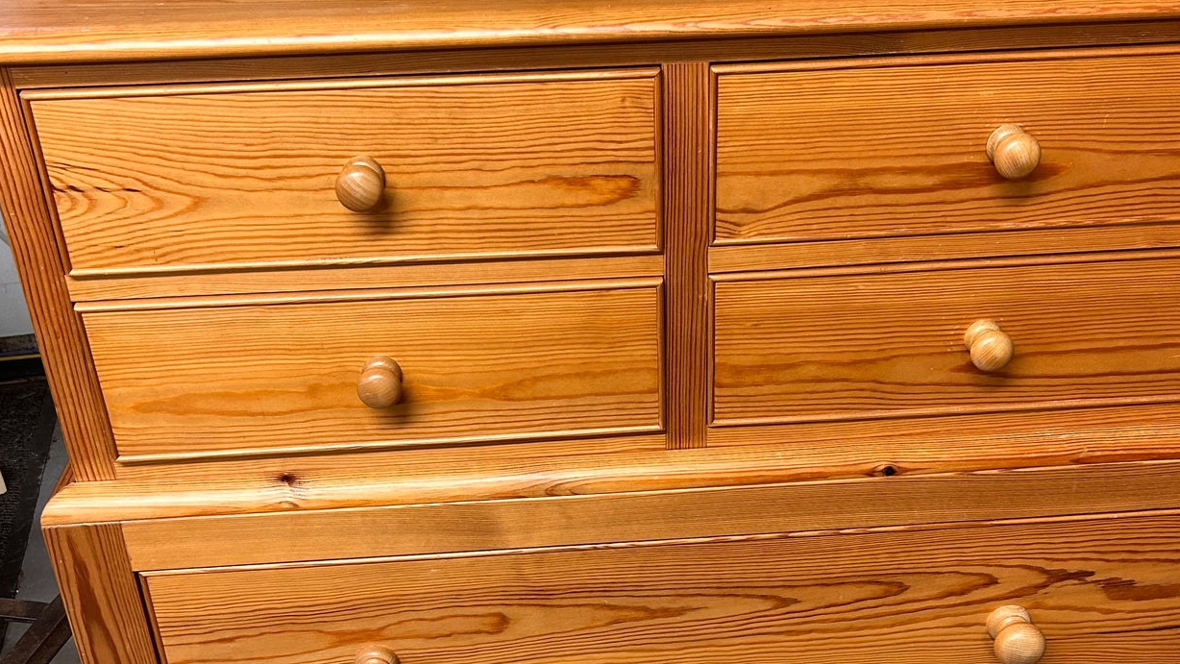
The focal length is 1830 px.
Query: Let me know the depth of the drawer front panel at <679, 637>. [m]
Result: 1.53 metres
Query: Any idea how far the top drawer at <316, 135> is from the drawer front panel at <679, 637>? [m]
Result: 0.51 metres
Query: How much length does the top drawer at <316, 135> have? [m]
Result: 0.45 metres
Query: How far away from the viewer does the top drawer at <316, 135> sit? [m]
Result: 1.34 metres
